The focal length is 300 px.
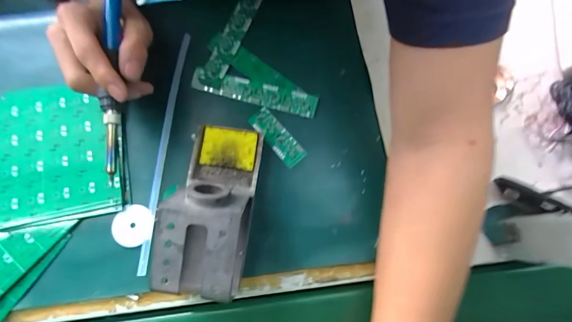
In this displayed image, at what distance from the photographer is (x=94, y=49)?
9.68 inches

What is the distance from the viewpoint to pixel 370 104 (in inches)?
13.45

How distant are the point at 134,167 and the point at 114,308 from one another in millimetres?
142

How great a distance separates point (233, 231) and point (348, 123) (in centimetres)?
17.8

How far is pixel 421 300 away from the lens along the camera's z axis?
0.711ft

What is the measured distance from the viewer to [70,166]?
315 mm

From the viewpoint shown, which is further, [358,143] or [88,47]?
[358,143]

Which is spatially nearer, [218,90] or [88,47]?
[88,47]

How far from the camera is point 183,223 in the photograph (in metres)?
0.24

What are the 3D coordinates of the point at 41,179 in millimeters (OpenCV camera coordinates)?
(-253, 19, 310)

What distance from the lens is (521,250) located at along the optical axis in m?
0.28

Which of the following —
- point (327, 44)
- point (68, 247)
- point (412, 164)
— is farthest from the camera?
point (327, 44)

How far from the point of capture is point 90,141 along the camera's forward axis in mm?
324

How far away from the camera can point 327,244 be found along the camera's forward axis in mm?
308

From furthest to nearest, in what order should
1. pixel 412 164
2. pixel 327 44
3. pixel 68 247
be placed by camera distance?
pixel 327 44
pixel 68 247
pixel 412 164

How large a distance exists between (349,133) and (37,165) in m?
0.33

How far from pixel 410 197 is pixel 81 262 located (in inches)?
12.54

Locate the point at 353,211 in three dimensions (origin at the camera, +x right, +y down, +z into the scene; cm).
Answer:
(7.1, 5.3, 31.4)

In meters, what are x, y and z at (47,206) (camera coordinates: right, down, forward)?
(-0.240, 0.045, 0.302)

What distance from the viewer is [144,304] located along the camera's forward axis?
29.5 centimetres

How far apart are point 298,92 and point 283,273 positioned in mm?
195

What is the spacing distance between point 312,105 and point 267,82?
6.0cm

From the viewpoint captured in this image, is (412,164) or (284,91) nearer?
(412,164)
